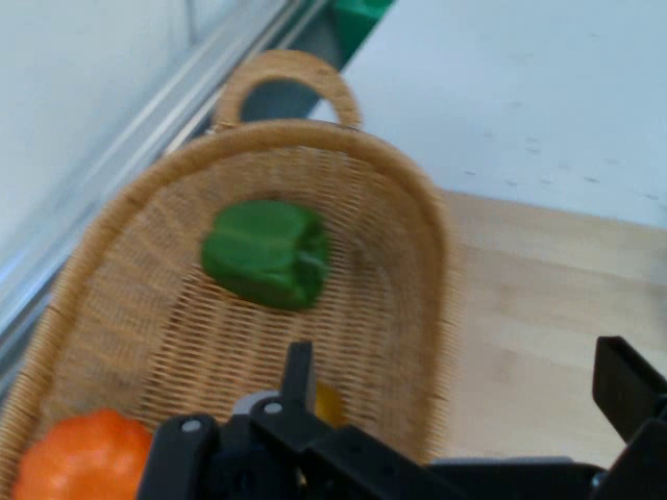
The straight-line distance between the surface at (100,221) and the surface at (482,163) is 12 inches.
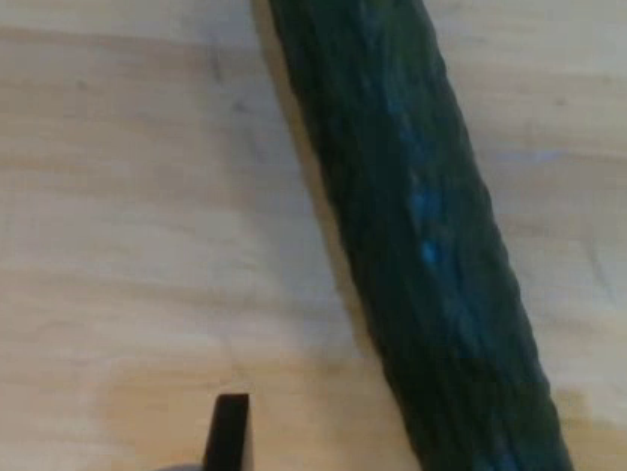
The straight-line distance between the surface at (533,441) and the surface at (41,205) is 6 inches.
